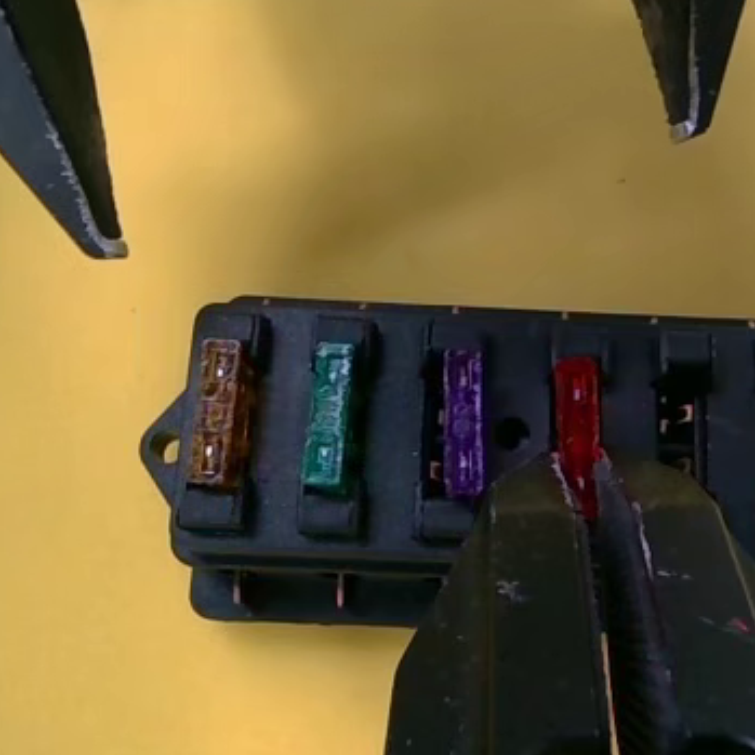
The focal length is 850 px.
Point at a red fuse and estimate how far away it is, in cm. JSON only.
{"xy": [574, 375], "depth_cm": 11.6}
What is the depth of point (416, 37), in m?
0.16
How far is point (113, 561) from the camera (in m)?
0.13
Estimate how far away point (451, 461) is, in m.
0.12
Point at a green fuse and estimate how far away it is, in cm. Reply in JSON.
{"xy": [327, 457], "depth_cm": 11.6}
